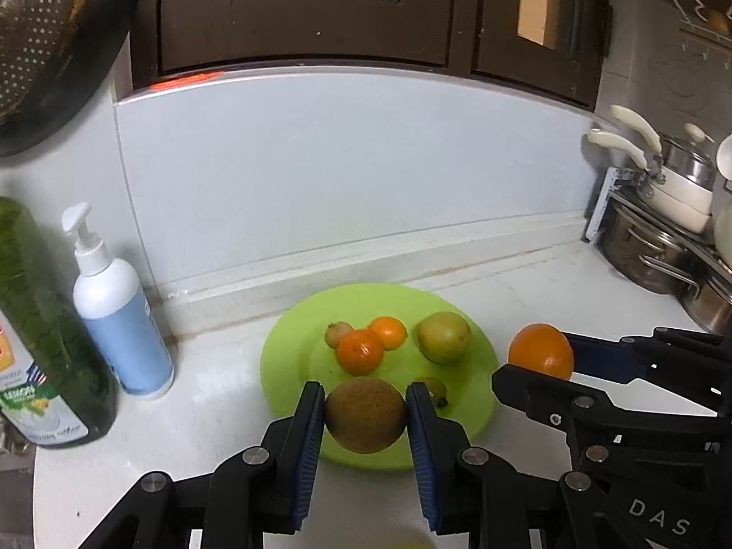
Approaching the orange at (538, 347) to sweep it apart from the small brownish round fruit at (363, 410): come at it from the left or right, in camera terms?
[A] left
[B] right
[A]
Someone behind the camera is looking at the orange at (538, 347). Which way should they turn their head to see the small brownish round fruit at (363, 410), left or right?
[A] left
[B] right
[A]
